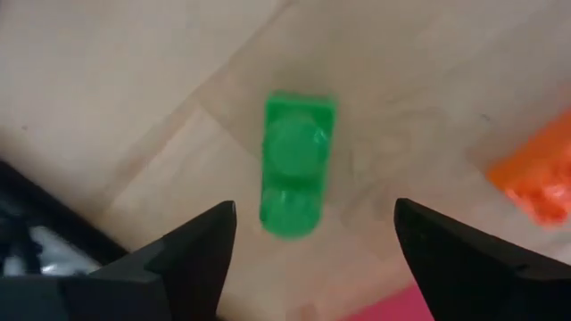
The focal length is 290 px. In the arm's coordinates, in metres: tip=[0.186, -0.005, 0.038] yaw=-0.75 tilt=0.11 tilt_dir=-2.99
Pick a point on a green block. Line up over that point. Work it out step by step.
Green block: at (297, 167)
Where the gripper would land: (314, 197)
Offset right in the image ≈ -0.007 m
Offset up in the image ≈ 0.014 m
Image right, in the arm's axes = (cos(yaw), sin(yaw)) = (cos(-0.75), sin(-0.75)) = (0.732, -0.682)
Image up, in the arm's axes = (-sin(yaw), cos(yaw)) = (0.682, 0.732)
Move = offset right × image right + offset up × image up = -0.007 × (0.732, -0.682) + 0.014 × (0.682, 0.732) = (0.004, 0.015) m
New position = tip + move = (0.186, -0.005) + (0.004, 0.015) = (0.190, 0.010) m
Length of the move = √(0.004² + 0.015²) = 0.016 m
Already lined up (within 0.02 m)? 0.016 < 0.02, so yes
